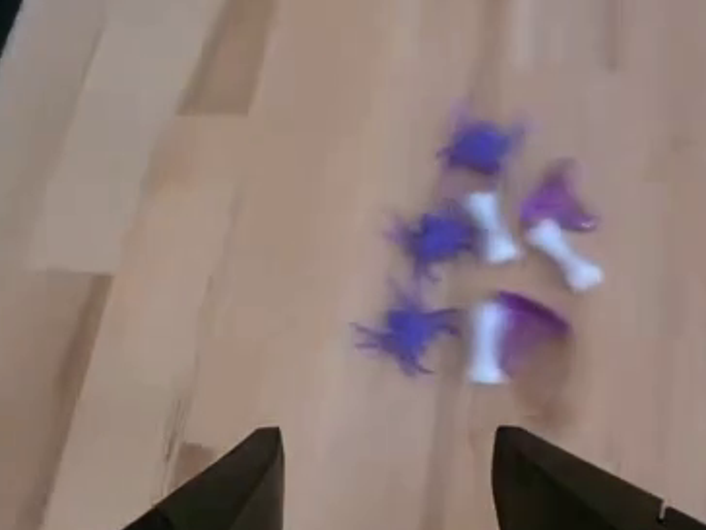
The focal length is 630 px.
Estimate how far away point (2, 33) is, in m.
0.287
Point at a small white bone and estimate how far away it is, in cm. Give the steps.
Location: (582, 274)
Edges: (535, 225), (593, 286)
Span in pixels = √((593 - 535)² + (286 - 225)²) = 84 px
Physical span ≈ 2.6 cm
Distance = focal length · physical span / span in pixels = 630 · 2.6 / 84 = 19.5 cm
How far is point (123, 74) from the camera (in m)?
0.261
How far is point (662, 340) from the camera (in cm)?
17.9
